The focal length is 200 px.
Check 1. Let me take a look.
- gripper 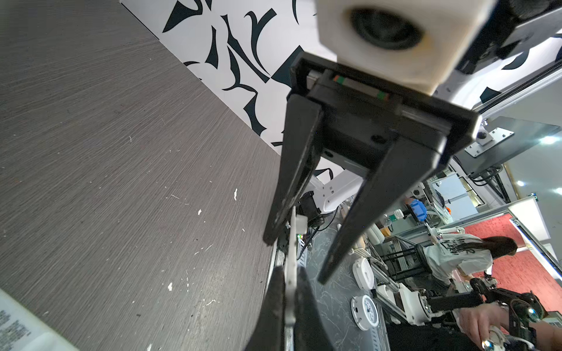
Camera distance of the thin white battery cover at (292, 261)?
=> Around 9.1 centimetres
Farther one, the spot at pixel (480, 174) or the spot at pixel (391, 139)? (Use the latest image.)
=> The spot at pixel (480, 174)
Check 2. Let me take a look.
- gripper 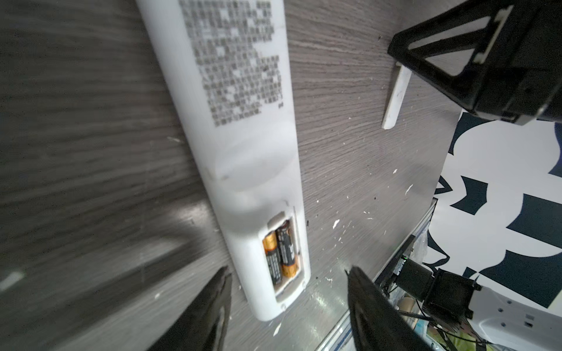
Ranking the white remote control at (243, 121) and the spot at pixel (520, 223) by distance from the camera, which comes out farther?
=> The spot at pixel (520, 223)
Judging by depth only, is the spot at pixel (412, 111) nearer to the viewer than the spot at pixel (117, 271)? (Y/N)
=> N
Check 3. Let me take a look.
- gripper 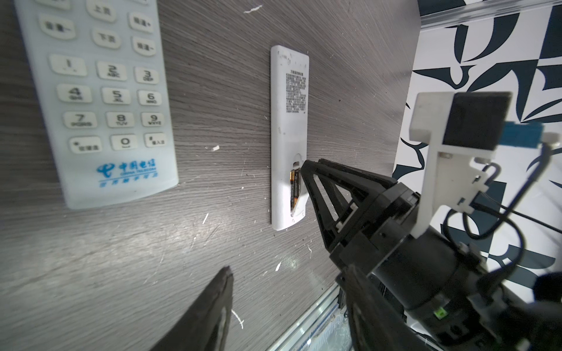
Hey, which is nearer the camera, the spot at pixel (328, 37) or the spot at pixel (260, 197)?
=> The spot at pixel (260, 197)
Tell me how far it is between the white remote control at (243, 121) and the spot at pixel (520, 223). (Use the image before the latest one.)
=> Around 77.2 centimetres
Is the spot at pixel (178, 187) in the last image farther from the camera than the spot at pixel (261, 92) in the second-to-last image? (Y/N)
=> Y
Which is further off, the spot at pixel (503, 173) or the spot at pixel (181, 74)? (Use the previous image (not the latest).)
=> The spot at pixel (503, 173)
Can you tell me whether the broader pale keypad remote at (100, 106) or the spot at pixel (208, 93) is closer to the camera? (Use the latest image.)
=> The broader pale keypad remote at (100, 106)
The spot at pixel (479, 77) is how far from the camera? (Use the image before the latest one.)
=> Around 11.9 centimetres
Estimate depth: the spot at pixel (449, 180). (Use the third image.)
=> Around 13.4 centimetres
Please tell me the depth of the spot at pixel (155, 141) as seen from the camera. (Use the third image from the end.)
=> Around 42.7 centimetres
